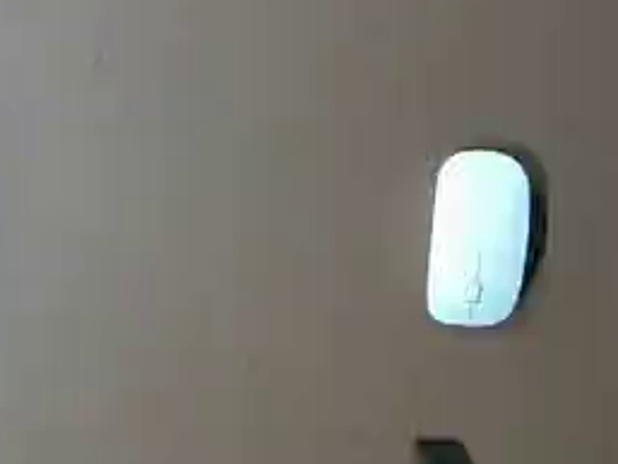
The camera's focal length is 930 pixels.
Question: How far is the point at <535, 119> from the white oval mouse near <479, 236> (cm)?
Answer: Approximately 8.0 cm.

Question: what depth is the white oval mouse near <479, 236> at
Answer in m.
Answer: Approximately 0.591 m.

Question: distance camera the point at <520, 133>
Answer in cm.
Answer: Approximately 59.2 cm.

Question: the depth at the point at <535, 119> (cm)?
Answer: Approximately 59.0 cm.

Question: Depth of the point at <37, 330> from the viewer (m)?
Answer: Approximately 0.603 m.

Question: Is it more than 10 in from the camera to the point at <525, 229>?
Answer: Yes.

